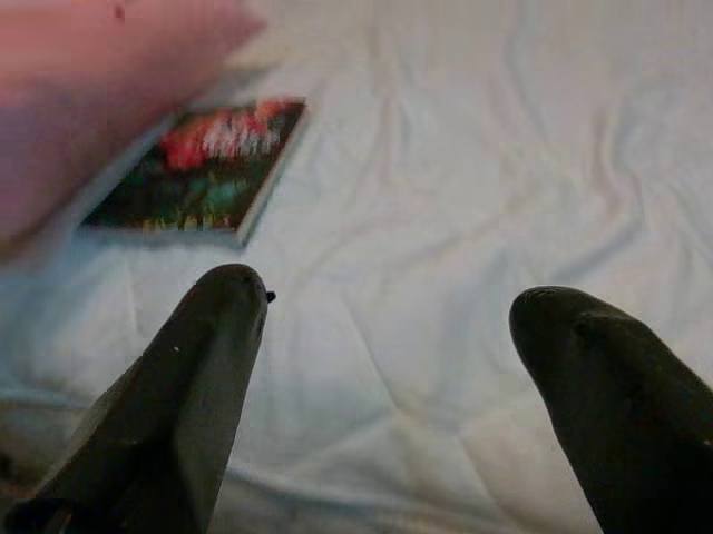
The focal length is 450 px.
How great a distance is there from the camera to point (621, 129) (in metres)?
0.378

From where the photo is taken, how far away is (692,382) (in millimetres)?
63

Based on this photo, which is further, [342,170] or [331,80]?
[331,80]

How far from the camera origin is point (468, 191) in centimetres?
34.2

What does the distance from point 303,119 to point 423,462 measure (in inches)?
12.82

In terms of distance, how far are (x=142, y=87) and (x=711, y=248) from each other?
1.494 ft

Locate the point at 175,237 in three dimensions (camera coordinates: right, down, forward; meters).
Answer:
(-0.136, -0.020, 0.345)

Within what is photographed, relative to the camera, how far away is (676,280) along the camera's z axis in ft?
0.881

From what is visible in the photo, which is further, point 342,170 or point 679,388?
point 342,170

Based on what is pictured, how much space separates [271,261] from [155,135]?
22.5cm

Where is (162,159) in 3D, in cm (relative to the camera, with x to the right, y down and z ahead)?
(-17.5, -9.5, 41.2)

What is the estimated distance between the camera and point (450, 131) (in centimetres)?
40.6

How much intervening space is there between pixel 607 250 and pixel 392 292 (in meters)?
0.140

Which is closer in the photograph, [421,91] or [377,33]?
[421,91]

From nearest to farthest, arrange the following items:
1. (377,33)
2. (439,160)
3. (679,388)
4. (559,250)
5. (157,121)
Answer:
(679,388) < (559,250) < (439,160) < (157,121) < (377,33)

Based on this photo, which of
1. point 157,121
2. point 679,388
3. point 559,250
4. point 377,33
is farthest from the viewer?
point 377,33

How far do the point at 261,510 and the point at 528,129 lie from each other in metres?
0.365

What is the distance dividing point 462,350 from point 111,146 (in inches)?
13.69

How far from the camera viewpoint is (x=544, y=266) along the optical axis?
286 millimetres

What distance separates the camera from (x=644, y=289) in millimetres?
268

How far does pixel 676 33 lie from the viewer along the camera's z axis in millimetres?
489

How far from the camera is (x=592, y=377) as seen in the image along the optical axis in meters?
0.074

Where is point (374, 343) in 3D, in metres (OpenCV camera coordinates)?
(0.012, 0.048, 0.275)
